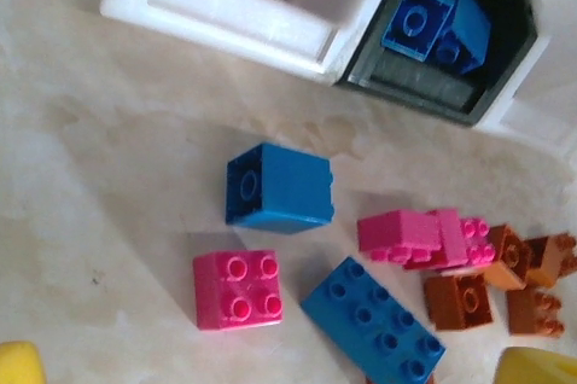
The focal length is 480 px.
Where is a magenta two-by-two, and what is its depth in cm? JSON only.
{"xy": [238, 289], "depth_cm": 19.6}
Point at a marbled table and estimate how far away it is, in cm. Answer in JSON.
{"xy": [33, 180], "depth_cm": 18.0}
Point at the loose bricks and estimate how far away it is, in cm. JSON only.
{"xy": [372, 327], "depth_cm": 21.9}
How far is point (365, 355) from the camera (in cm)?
21.8
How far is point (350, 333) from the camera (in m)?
0.22
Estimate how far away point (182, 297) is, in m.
0.20
